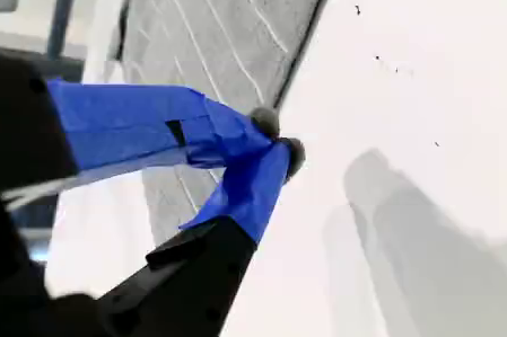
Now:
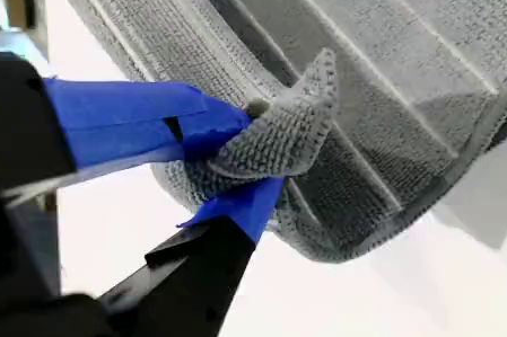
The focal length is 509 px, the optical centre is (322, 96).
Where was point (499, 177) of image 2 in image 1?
hidden
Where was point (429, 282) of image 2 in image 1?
out of view
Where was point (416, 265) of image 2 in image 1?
out of view
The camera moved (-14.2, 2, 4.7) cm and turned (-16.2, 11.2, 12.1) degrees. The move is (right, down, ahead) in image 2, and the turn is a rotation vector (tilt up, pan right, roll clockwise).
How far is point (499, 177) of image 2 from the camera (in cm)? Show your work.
Same point in image 1: hidden, so can't triangulate
Depth by eye ≈ 18.7 cm
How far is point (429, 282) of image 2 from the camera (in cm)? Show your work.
Same point in image 1: out of view, so can't triangulate
Depth by eye ≈ 22.2 cm
